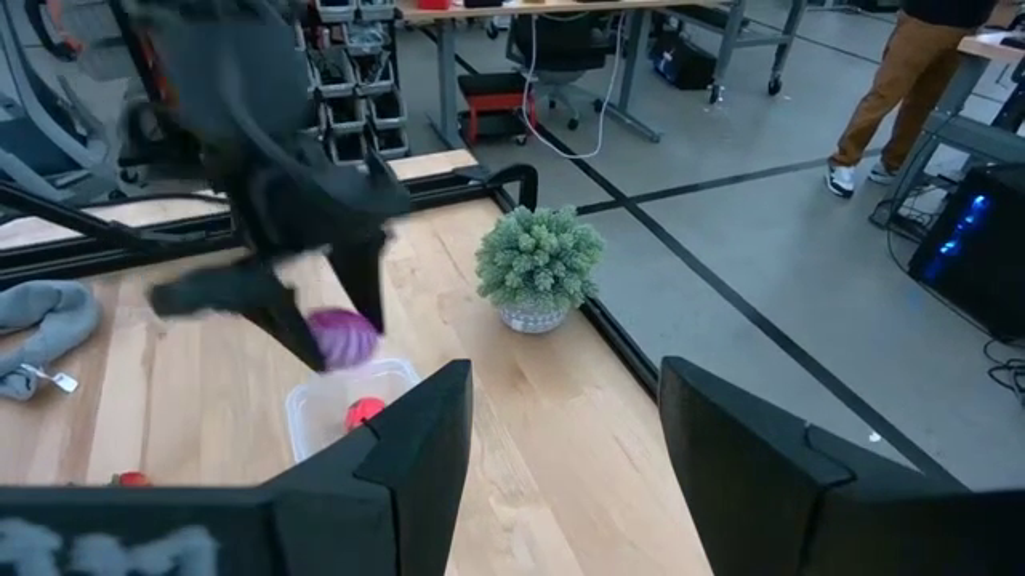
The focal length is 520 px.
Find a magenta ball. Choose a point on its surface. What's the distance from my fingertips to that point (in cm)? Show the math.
Where the fingertips would meet: at (565, 380), depth ≈ 10.9 cm
Magenta ball: at (343, 330), depth ≈ 36.7 cm
Forward = object depth − fingertip depth = 36.7 − 10.9 = 25.8 cm
Right of the fingertips ≈ -13.2 cm
Down from the fingertips ≈ 0.9 cm
Total distance = √(forward² + right² + down²) = √(25.8² + (-13.2)² + 0.9²) = 29.0 cm
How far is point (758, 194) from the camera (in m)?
2.657
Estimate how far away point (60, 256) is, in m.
0.681
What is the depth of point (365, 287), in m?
0.383
